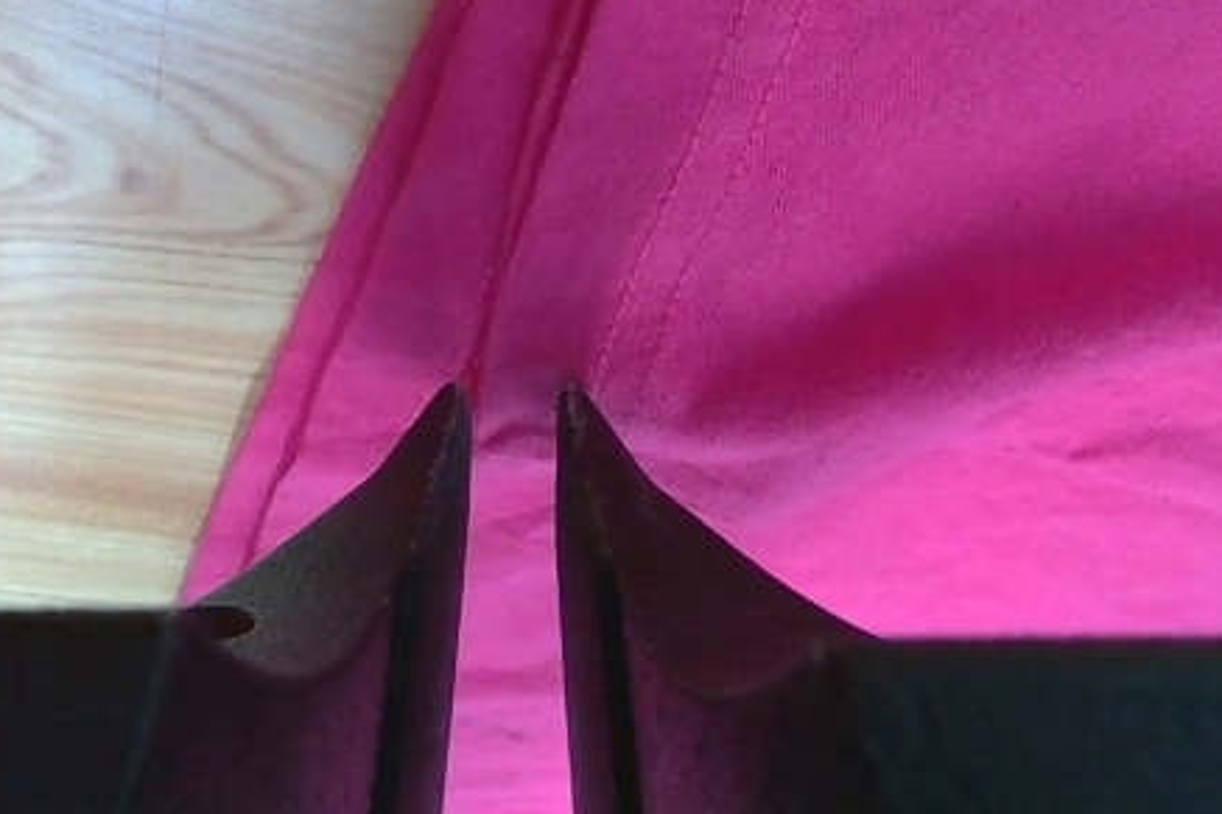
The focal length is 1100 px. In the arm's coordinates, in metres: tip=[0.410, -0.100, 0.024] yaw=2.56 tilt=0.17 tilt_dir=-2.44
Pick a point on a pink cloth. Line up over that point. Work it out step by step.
Pink cloth: pixel (896, 104)
Spot straight below the gripper: (509, 371)
Error right in the image ≈ 0.045 m
Error up in the image ≈ 0.044 m
Image right, in the arm's axes = (cos(yaw), sin(yaw)) = (cos(2.56), sin(2.56)) = (-0.836, 0.549)
Image up, in the arm's axes = (-sin(yaw), cos(yaw)) = (-0.549, -0.836)
Move = error right × image right + error up × image up = 0.045 × (-0.836, 0.549) + 0.044 × (-0.549, -0.836) = (-0.062, -0.012) m
Target = tip + move = (0.410, -0.100) + (-0.062, -0.012) = (0.348, -0.112) m
Length of the move = √((-0.062)² + (-0.012)²) = 0.063 m
Lined up before moving (within 0.02 m)? 0.063 ≥ 0.02, so no
